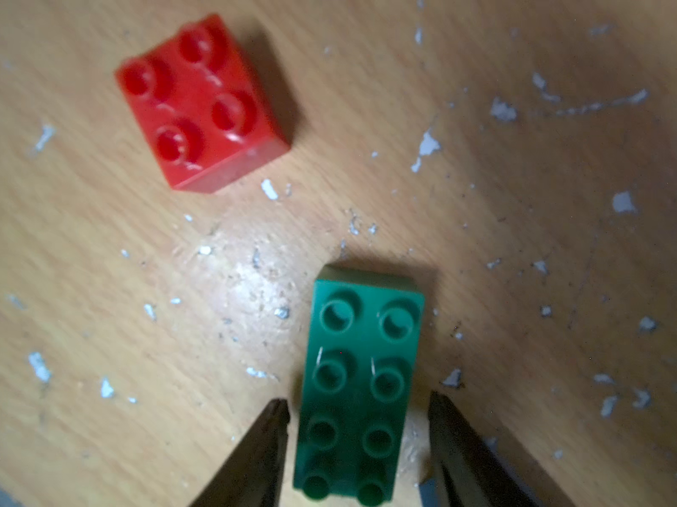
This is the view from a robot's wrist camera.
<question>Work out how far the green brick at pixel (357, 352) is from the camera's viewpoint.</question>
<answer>Roughly 82 millimeters.</answer>
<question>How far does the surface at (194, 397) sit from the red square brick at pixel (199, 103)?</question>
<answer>Estimated: 95 millimeters.</answer>
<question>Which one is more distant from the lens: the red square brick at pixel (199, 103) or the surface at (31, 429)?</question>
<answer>Looks like the surface at (31, 429).</answer>
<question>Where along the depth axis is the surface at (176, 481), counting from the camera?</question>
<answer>Close to 114 millimeters.</answer>
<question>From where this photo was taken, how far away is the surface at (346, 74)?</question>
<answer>It's about 90 millimeters away.</answer>
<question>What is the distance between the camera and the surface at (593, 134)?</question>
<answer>Around 88 millimeters.</answer>
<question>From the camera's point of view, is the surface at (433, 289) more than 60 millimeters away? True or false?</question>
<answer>True.</answer>
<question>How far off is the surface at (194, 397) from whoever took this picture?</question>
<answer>Approximately 109 millimeters.</answer>
